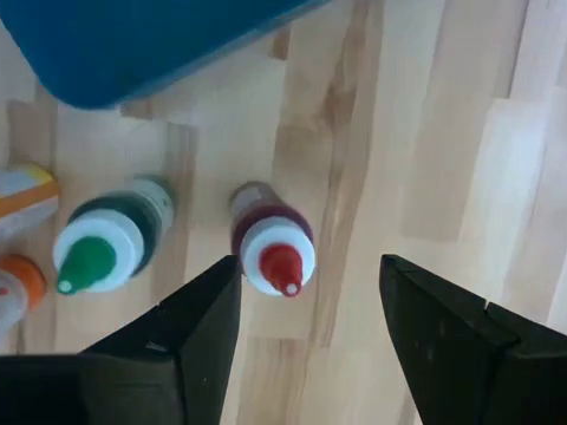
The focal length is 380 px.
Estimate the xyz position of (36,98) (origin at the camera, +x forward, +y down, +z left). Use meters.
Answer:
(0.202, -0.061, 0.131)

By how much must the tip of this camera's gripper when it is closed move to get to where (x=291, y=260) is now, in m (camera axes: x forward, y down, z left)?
(0.025, -0.002, 0.008)

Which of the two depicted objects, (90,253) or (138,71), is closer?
(90,253)

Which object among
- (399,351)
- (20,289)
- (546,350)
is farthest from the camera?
(20,289)

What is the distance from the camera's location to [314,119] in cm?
22.7

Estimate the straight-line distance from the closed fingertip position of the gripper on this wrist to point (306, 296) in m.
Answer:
0.145

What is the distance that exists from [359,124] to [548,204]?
0.147 meters

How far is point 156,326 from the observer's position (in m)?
0.066

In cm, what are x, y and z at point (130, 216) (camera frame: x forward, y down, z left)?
(14.3, 0.1, 5.7)

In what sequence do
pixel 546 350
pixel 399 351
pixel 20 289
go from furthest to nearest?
pixel 20 289 → pixel 399 351 → pixel 546 350

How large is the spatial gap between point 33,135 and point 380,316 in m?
0.236

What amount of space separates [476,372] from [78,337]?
0.234 metres

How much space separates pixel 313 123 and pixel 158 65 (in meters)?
0.091

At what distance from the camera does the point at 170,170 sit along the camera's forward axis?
22.1 centimetres

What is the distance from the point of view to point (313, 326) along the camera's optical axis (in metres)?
0.255

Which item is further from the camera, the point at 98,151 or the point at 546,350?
the point at 98,151

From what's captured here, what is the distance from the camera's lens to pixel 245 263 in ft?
0.456

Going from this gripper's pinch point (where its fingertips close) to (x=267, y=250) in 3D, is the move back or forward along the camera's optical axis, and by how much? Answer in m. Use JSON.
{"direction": "forward", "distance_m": 0.028}

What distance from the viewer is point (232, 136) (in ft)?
0.729

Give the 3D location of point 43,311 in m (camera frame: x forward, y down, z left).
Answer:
(0.226, 0.058, 0.142)

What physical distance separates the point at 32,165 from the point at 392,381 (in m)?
0.266

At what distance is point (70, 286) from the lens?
10.6 centimetres

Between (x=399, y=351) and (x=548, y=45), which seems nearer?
(x=399, y=351)

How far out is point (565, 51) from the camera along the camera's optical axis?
0.794 ft

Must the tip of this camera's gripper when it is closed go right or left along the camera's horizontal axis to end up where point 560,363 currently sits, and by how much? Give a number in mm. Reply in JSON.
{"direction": "right", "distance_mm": 26}

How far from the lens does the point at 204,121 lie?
21.8 cm

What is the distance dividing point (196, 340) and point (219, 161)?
0.555 feet
